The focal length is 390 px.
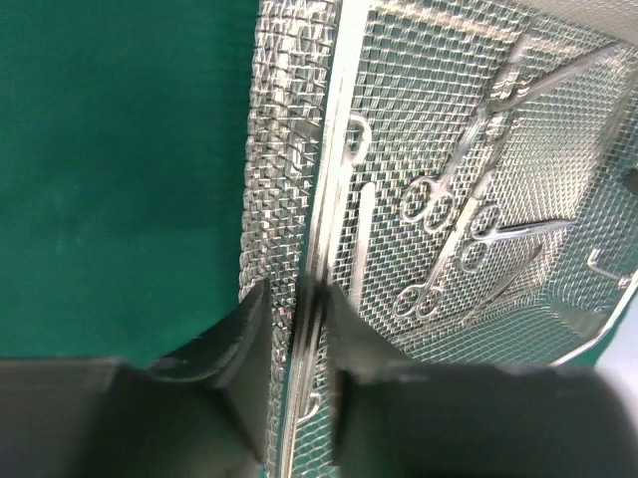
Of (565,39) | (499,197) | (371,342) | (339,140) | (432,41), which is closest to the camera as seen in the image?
(371,342)

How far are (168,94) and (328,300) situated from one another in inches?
3.74

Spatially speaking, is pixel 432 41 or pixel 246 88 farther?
pixel 432 41

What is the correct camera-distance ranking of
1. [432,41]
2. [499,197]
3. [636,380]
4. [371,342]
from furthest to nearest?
1. [636,380]
2. [499,197]
3. [432,41]
4. [371,342]

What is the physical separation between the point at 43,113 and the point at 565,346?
0.407 metres

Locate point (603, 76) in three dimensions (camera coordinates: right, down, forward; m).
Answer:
(0.204, -0.119, 0.276)

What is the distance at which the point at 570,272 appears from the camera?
1.220 feet

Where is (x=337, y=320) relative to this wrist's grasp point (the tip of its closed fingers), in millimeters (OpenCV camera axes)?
(10, 3, -48)

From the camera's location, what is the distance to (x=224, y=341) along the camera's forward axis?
0.087m

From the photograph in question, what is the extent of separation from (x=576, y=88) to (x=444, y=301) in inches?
6.91

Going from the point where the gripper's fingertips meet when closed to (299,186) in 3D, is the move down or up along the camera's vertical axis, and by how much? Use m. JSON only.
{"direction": "up", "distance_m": 0.040}

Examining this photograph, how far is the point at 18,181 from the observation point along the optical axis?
131mm

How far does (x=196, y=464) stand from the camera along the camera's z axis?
51 mm

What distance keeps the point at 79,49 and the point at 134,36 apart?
1.7 cm

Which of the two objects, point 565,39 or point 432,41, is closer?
point 432,41

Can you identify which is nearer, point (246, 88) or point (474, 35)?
point (246, 88)

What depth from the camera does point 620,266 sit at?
340 millimetres

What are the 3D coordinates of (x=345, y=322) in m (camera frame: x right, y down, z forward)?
(0.007, 0.020, 0.100)

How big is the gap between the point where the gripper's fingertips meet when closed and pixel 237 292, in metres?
0.062

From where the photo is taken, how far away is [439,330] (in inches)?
12.56

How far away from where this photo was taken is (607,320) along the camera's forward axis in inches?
14.03

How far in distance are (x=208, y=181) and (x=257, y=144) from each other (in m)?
0.026

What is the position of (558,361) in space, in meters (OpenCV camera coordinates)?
(0.205, 0.100, 0.329)

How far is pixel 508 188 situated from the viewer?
0.281 m

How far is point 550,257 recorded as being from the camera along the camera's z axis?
374 mm

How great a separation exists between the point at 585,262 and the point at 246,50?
0.360m

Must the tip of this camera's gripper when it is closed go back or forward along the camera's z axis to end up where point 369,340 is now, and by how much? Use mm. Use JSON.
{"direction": "back", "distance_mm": 62}
